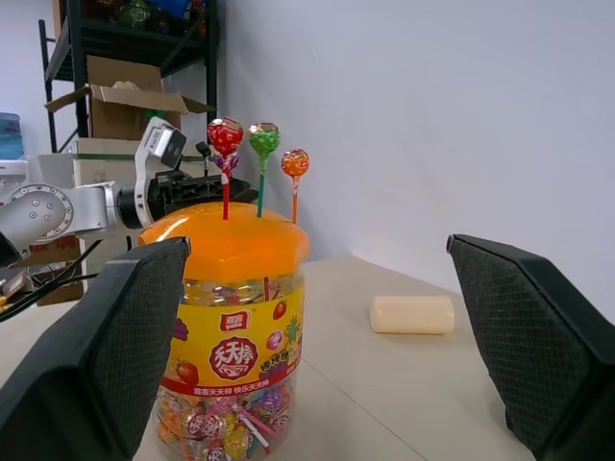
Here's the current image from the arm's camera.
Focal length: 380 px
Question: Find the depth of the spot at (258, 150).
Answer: 31.1cm

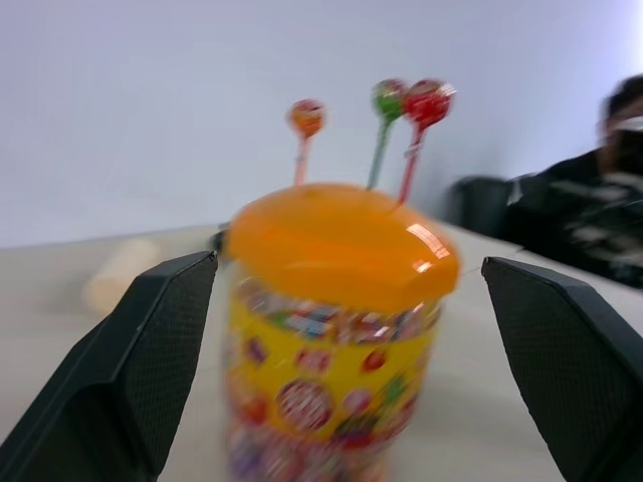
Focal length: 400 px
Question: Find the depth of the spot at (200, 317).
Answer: 9.2cm

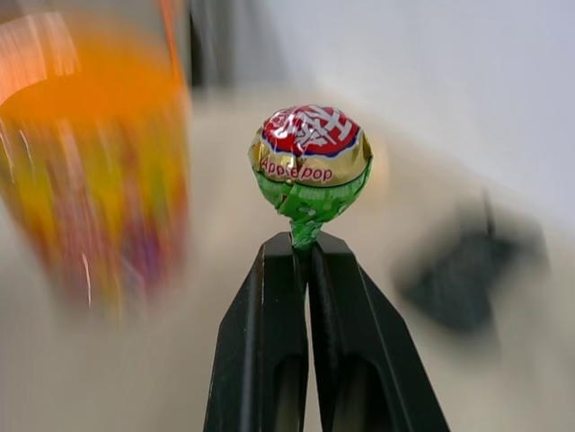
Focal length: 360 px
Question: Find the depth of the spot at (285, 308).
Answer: 6.5cm

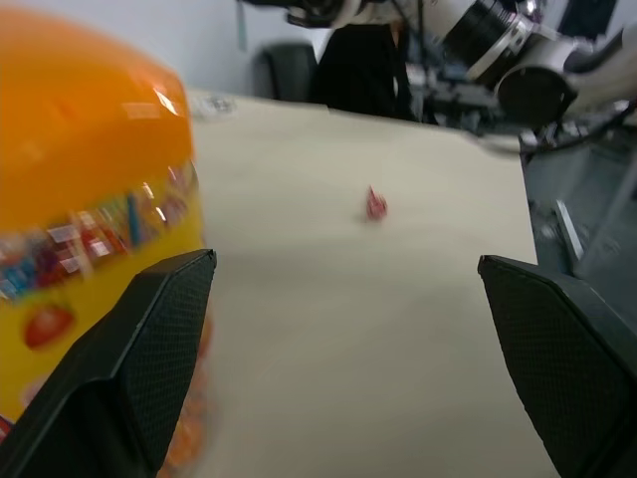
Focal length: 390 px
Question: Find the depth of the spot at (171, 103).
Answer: 13.4cm

